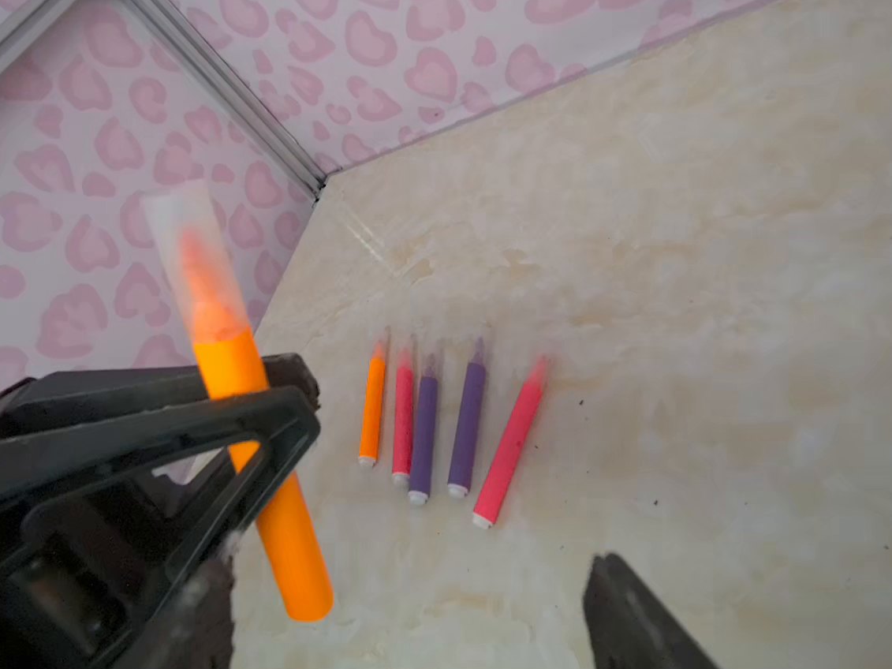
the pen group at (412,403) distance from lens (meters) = 0.457
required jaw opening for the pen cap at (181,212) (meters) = 0.015
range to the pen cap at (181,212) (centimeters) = 12.5
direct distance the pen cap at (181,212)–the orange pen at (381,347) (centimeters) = 40.2
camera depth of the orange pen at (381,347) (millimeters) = 519
